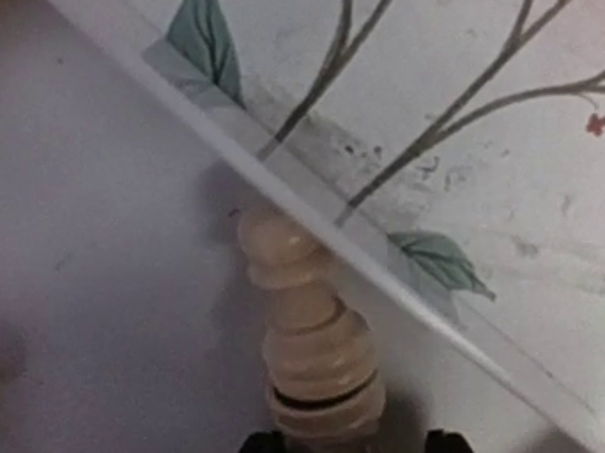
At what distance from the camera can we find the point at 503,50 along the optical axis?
86 millimetres

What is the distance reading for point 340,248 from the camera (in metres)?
0.093

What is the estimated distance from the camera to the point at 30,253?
8.9cm

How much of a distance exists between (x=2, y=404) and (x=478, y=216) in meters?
0.088

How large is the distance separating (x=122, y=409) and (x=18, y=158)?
44mm

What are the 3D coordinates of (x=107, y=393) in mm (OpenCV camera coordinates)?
(-33, 29, 96)

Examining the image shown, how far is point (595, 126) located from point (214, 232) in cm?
6.4

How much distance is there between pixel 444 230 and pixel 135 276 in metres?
0.049

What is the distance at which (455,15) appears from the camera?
0.085 m

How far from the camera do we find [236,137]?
0.287ft

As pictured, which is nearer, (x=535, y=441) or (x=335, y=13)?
(x=335, y=13)

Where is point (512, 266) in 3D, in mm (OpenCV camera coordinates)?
(35, 7, 96)

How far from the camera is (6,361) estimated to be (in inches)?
3.69

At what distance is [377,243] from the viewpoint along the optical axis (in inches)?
3.68

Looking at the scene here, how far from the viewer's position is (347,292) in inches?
3.74

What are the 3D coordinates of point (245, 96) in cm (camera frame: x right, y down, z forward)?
(-0.9, -1.9, 8.6)

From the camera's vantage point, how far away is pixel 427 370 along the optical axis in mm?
100

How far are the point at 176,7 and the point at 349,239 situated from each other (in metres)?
0.044

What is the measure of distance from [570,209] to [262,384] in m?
0.059
